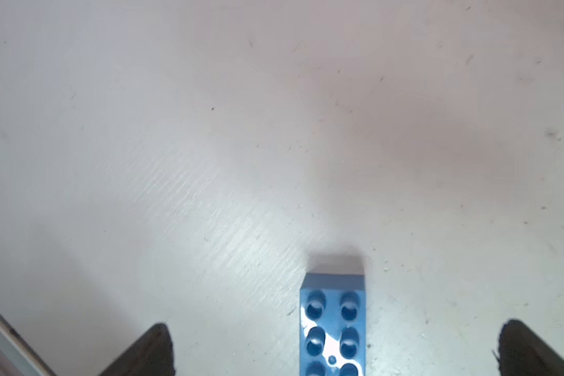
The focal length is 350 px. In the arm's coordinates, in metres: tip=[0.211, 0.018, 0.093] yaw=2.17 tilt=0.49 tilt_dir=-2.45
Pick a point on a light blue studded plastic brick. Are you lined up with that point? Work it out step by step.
Light blue studded plastic brick: pixel (332, 294)
Going straight down, the gripper lands at: (335, 256)
Offset right in the picture ≈ -0.001 m
Offset up in the picture ≈ -0.012 m
Picture right, in the arm's axes = (cos(yaw), sin(yaw)) = (cos(2.17), sin(2.17)) = (-0.564, 0.826)
Picture up, in the arm's axes = (-sin(yaw), cos(yaw)) = (-0.826, -0.564)
Move = offset right * picture right + offset up * picture up = -0.001 * (-0.564, 0.826) + (-0.012) * (-0.826, -0.564) = (0.010, 0.006) m
Goal = tip + move = (0.211, 0.018) + (0.010, 0.006) = (0.221, 0.024) m
Length of the move = sqrt(0.010^2 + 0.006^2) = 0.012 m
Lined up (within 0.02 m)? 0.012 < 0.02, so yes
